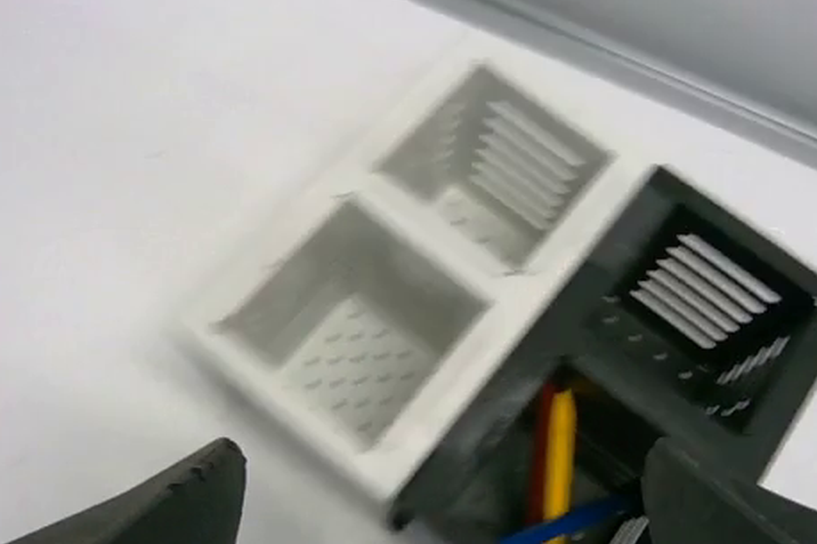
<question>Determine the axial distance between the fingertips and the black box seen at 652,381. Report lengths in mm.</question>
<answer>Roughly 88 mm ahead of the tips.</answer>
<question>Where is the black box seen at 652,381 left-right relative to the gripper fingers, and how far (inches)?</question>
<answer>3.2 in right, roughly.</answer>
